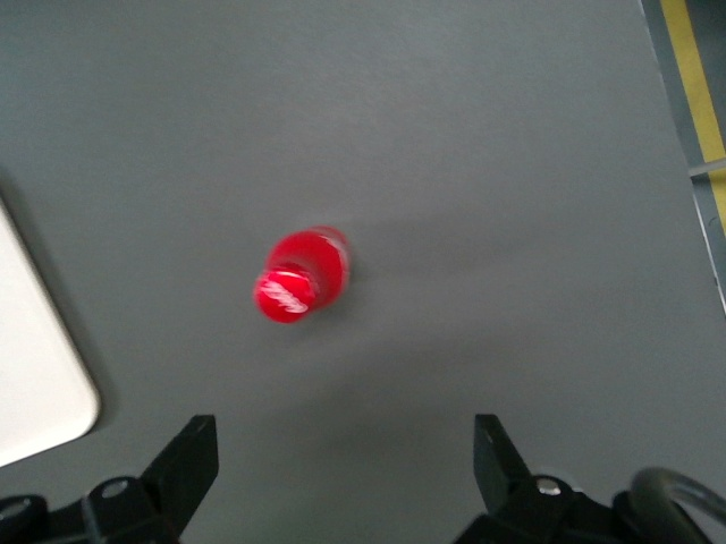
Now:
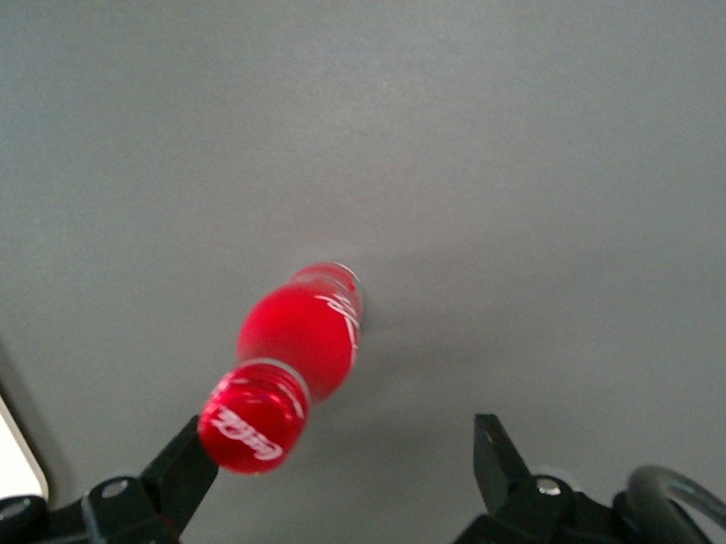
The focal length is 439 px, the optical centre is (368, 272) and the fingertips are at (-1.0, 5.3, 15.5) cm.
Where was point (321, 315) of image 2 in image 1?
[324, 246]
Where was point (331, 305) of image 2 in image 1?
[331, 243]
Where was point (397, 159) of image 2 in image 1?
[382, 146]
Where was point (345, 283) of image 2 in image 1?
[339, 237]
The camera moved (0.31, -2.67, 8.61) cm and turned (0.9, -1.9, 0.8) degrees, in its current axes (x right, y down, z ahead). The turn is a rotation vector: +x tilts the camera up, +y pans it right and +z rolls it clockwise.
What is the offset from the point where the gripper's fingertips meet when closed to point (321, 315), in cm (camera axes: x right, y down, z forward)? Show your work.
In image 1: (324, 246)
Lens distortion: small
Corrected for the turn = (324, 246) rotated by (-0.9, 1.9, -0.8) degrees = (338, 253)
Shift in y = 253 - 315 = -62 px
Pixels from centre = 253 - 272 = -19 px
Depth = (focal length · move down - pixels from centre · move ahead) / shift = (439 · (-2.67) - (-19) · 8.61) / (-62) = (-1172.13 - (-163.59)) / (-62) = -1008.54 / (-62) = 16.3 cm
Right of the camera = (x - centre x) · depth / focal length = (321 - 368) · 16.3 / 439 = -1.7 cm
Down from the camera = (y - centre y) · depth / focal length = (315 - 272) · 16.3 / 439 = 1.6 cm
Offset = (right, down, depth) - fingertips = (-1.7, 1.6, 16.3) - (-1.0, 5.3, 15.5) = (-0.7, -3.7, 0.8) cm
Is that point where the fingertips would close? no
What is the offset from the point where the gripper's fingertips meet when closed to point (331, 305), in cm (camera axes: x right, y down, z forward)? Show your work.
In image 1: (331, 243)
Lens distortion: small
Corrected for the turn = (331, 243) rotated by (-0.9, 1.9, -0.8) degrees = (345, 250)
Shift in y = 250 - 305 = -55 px
Pixels from centre = 250 - 272 = -22 px
Depth = (focal length · move down - pixels from centre · move ahead) / shift = (439 · (-2.67) - (-22) · 8.61) / (-55) = (-1172.13 - (-189.42)) / (-55) = -982.71 / (-55) = 17.9 cm
Right of the camera = (x - centre x) · depth / focal length = (331 - 368) · 17.9 / 439 = -1.5 cm
Down from the camera = (y - centre y) · depth / focal length = (305 - 272) · 17.9 / 439 = 1.3 cm
Offset = (right, down, depth) - fingertips = (-1.5, 1.3, 17.9) - (-1.0, 5.3, 15.5) = (-0.5, -4.0, 2.4) cm
Is that point where the fingertips would close? no
